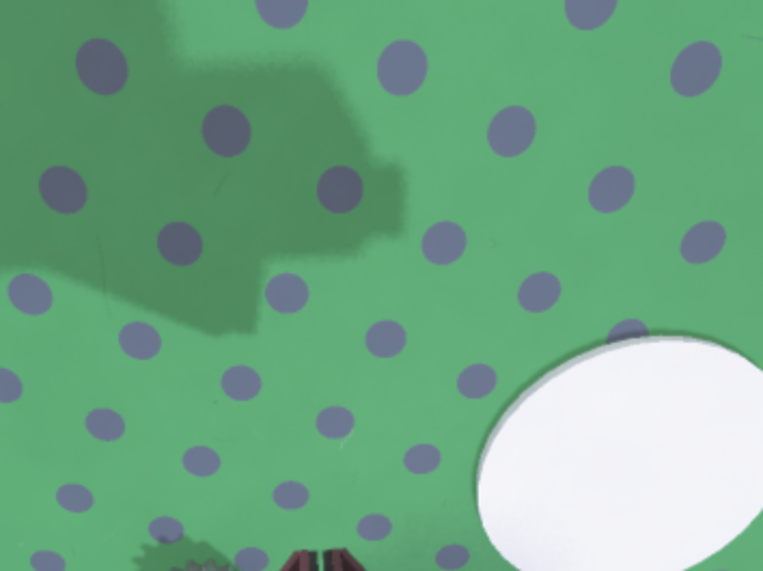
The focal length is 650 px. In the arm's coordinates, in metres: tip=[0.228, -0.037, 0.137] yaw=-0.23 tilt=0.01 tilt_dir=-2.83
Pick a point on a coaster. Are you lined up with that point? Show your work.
Coaster: pixel (632, 462)
Where the gripper would land: (314, 421)
Error right in the picture ≈ 0.102 m
Error up in the picture ≈ -0.018 m
Picture right, in the arm's axes = (cos(yaw), sin(yaw)) = (cos(-0.23), sin(-0.23)) = (0.974, -0.228)
Picture up, in the arm's axes = (-sin(yaw), cos(yaw)) = (0.228, 0.974)
Move = error right × picture right + error up × picture up = 0.102 × (0.974, -0.228) + (-0.018) × (0.228, 0.974) = (0.095, -0.041) m
Target = tip + move = (0.228, -0.037) + (0.095, -0.041) = (0.323, -0.078) m
Distance to move = √(0.095² + (-0.041)²) = 0.103 m
Lined up (within 0.02 m)? 0.103 ≥ 0.02, so no
